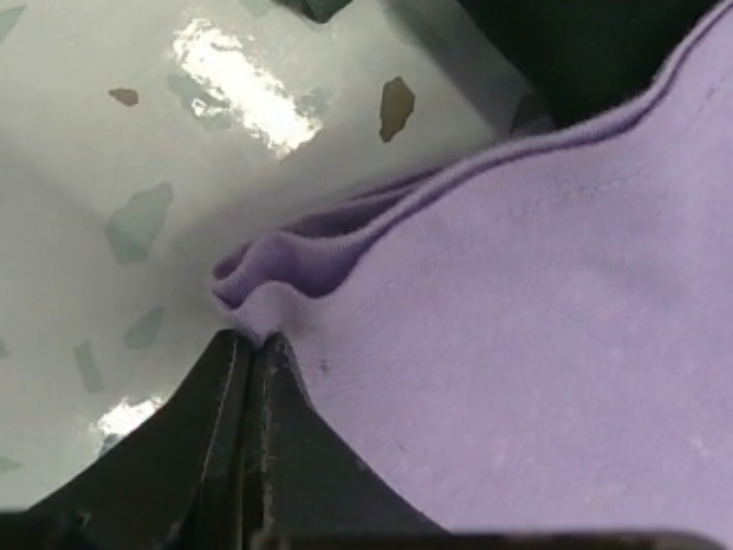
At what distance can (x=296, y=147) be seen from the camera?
15.8 centimetres

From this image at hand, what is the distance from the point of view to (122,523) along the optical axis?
71 millimetres

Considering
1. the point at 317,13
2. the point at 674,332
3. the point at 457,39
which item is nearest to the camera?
the point at 317,13

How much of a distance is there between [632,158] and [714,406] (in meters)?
0.078

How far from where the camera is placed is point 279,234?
14.8 cm

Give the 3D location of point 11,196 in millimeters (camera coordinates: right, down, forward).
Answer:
(-64, -14, 143)

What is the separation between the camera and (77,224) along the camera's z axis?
148 millimetres

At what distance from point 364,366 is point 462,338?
0.020 meters

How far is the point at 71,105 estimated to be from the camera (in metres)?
0.142

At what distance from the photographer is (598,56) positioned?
0.133 metres

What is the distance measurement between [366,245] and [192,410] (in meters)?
0.054

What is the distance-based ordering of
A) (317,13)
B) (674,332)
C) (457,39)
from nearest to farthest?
(317,13) → (457,39) → (674,332)

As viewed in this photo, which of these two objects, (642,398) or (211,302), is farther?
(642,398)

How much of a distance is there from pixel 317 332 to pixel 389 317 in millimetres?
15

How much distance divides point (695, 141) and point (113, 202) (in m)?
0.109

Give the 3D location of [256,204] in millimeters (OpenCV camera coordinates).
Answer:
(-22, -14, 159)

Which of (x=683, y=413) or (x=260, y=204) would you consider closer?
(x=260, y=204)

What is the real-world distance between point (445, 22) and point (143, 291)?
79 mm

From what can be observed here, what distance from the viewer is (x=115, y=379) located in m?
0.159

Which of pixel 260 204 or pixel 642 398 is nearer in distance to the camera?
pixel 260 204

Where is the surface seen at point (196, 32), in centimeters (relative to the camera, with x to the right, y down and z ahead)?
(-3.1, -4.4, 14.6)

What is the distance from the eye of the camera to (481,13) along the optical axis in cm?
13.6

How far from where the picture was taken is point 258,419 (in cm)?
10.4
